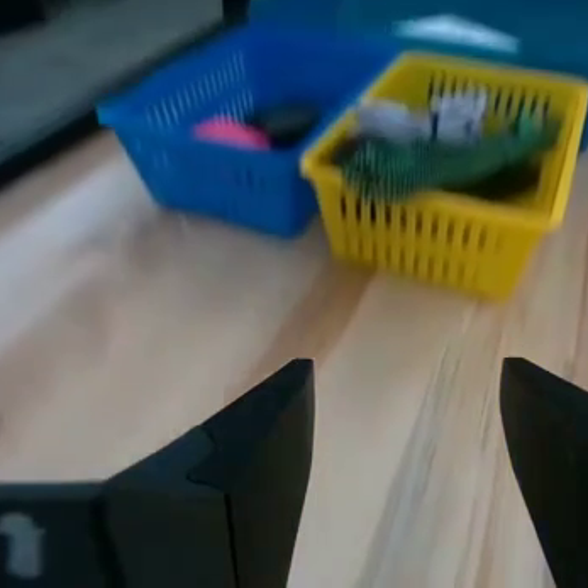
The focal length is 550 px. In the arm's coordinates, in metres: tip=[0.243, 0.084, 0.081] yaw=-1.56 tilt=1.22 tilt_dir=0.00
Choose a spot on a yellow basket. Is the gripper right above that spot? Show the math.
Yellow basket: pixel (451, 239)
Where the gripper would land: (386, 577)
Offset right in the picture ≈ 0.030 m
Offset up in the picture ≈ 0.128 m
Picture right, in the arm's axes = (cos(yaw), sin(yaw)) = (cos(-1.56), sin(-1.56)) = (0.011, -1.000)
Picture up, in the arm's axes = (-sin(yaw), cos(yaw)) = (1.000, 0.011)
Move = offset right * picture right + offset up * picture up = 0.030 * (0.011, -1.000) + 0.128 * (1.000, 0.011) = (0.128, -0.029) m
Goal = tip + move = (0.243, 0.084) + (0.128, -0.029) = (0.371, 0.055) m
Length of the move = sqrt(0.128^2 + (-0.029)^2) = 0.131 m
Lined up (within 0.02 m)? 0.131 >= 0.02, so no
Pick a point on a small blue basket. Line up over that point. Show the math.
Small blue basket: pixel (266, 65)
Where the gripper would land: (386, 577)
Offset right in the picture ≈ -0.076 m
Offset up in the picture ≈ 0.318 m
Picture right, in the arm's axes = (cos(yaw), sin(yaw)) = (cos(-1.56), sin(-1.56)) = (0.011, -1.000)
Picture up, in the arm's axes = (-sin(yaw), cos(yaw)) = (1.000, 0.011)
Move = offset right * picture right + offset up * picture up = -0.076 * (0.011, -1.000) + 0.318 * (1.000, 0.011) = (0.317, 0.079) m
Goal = tip + move = (0.243, 0.084) + (0.317, 0.079) = (0.560, 0.163) m
Length of the move = sqrt(0.317^2 + 0.079^2) = 0.327 m
Lined up before the move (within 0.02 m)? 0.327 >= 0.02, so no
